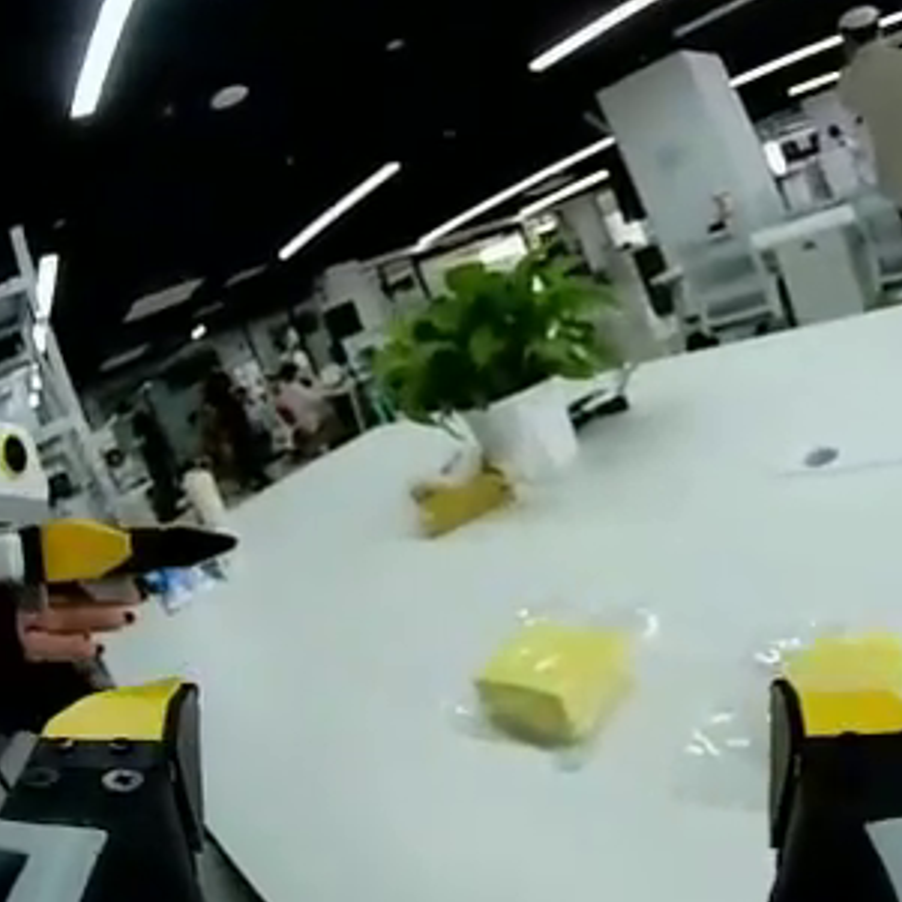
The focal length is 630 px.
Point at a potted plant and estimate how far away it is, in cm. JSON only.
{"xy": [483, 361], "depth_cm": 79.0}
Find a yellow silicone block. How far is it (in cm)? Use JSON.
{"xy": [555, 678], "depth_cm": 37.1}
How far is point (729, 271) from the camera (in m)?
3.40
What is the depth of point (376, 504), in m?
1.17
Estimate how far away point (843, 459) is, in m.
0.55
